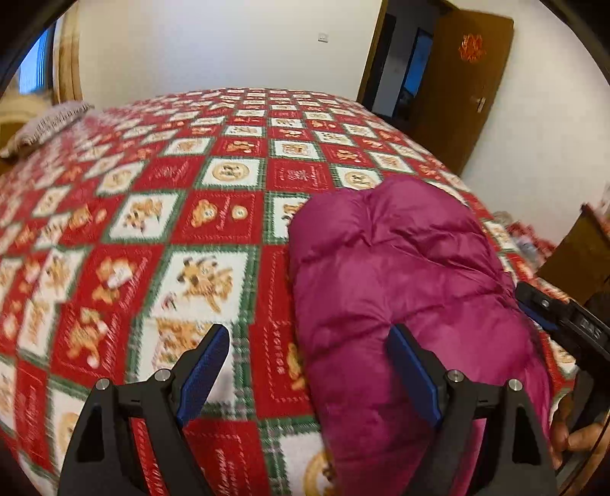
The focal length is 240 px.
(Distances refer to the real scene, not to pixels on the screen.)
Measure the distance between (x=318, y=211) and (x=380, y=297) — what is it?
0.265ft

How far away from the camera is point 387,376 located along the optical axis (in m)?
0.098

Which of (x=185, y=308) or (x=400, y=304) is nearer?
(x=400, y=304)

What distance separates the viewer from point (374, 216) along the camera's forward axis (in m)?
0.165

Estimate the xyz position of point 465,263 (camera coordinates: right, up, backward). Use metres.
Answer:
(0.106, 0.000, -0.133)

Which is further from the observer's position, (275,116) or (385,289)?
(275,116)

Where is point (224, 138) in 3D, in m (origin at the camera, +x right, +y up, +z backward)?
(-0.150, 0.225, -0.368)

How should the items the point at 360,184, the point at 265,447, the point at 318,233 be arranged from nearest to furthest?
the point at 265,447, the point at 318,233, the point at 360,184

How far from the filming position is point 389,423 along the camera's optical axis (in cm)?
8.7

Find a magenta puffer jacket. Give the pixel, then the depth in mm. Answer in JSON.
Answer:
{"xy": [397, 282], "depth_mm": 129}

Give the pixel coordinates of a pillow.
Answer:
[46, 126]

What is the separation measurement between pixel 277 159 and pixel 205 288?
0.242 metres

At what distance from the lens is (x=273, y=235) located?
22.8cm

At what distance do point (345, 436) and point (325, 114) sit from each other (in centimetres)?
71.1

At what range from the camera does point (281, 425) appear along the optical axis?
0.393ft

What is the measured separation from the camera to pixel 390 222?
158 millimetres

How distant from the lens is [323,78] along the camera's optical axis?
152.3 cm

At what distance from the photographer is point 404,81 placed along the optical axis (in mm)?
2773

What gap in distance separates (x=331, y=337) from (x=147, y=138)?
52.0 cm

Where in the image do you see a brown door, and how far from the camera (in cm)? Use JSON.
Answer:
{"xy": [458, 88], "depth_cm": 132.6}
